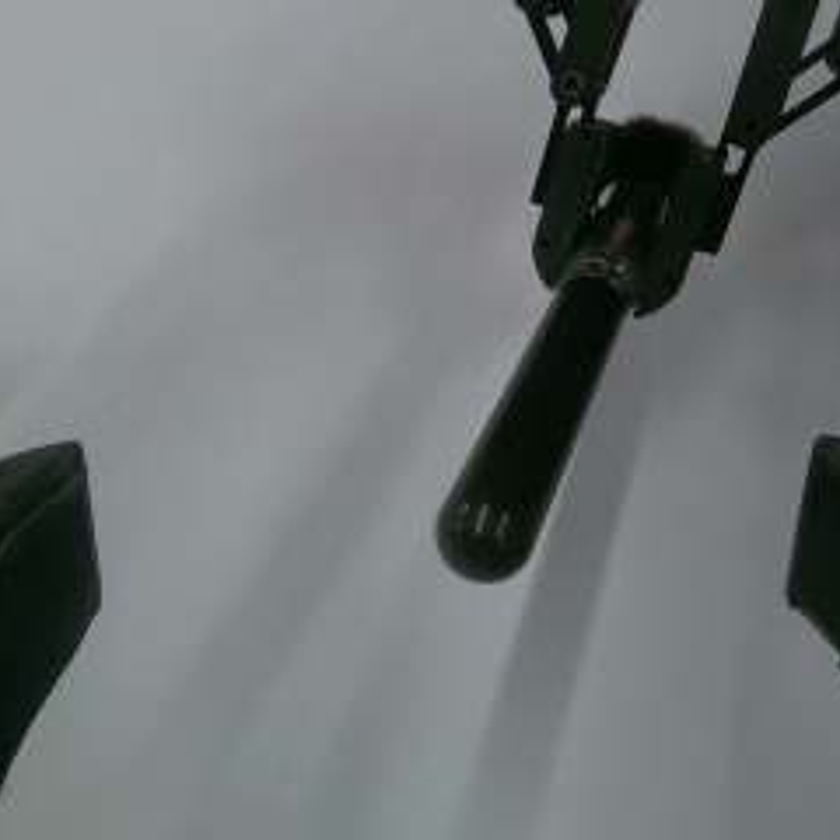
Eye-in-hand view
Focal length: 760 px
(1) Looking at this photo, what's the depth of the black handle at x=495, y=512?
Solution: 120mm
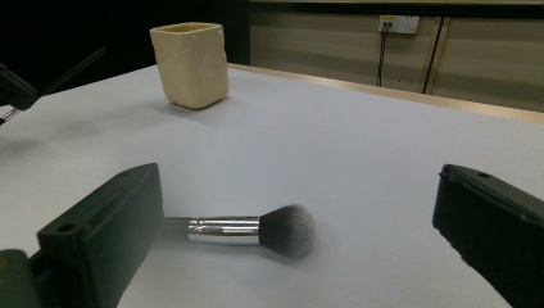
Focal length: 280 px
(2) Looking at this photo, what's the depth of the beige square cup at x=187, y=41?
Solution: 358mm
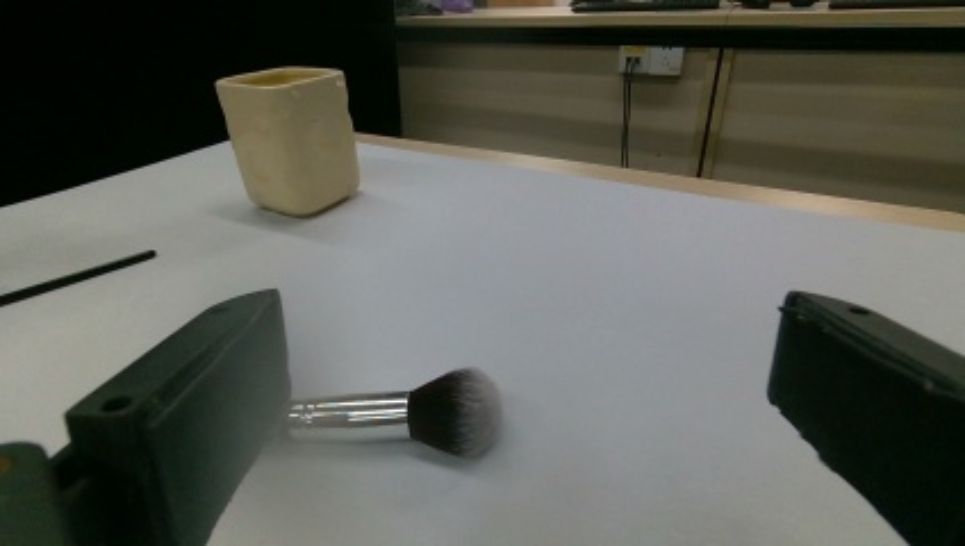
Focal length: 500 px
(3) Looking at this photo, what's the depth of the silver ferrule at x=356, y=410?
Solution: 208mm
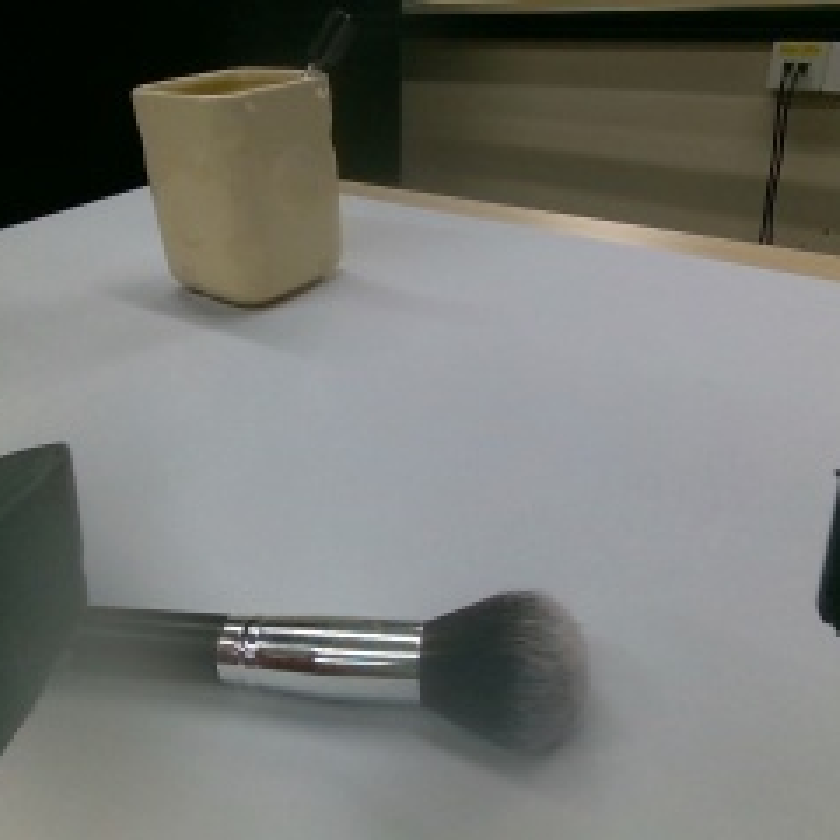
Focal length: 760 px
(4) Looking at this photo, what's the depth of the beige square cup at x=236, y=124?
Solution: 357mm
